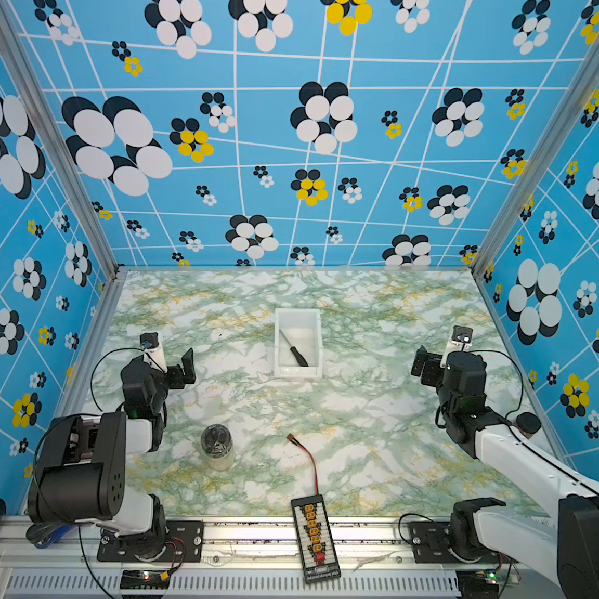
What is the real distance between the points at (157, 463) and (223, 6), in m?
0.953
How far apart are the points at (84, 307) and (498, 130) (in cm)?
120.1
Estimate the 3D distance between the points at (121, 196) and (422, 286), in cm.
92.4
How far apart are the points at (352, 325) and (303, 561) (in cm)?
59.0
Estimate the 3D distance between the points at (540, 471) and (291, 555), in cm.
47.3
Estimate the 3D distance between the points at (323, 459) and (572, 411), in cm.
58.0
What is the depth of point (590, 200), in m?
0.830
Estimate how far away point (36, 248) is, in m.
0.882
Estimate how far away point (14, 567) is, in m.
0.733
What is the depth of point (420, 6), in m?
0.745
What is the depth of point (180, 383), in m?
0.847
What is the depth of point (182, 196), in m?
1.073
